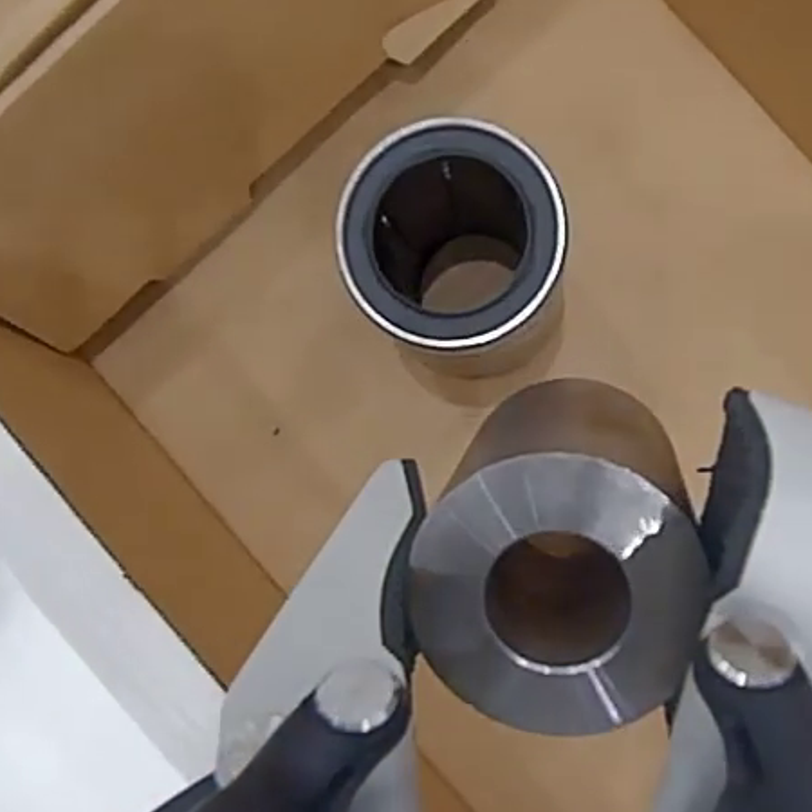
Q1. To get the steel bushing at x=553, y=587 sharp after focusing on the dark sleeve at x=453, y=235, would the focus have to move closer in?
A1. yes

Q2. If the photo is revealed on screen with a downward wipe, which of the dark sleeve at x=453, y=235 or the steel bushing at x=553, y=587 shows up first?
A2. the dark sleeve

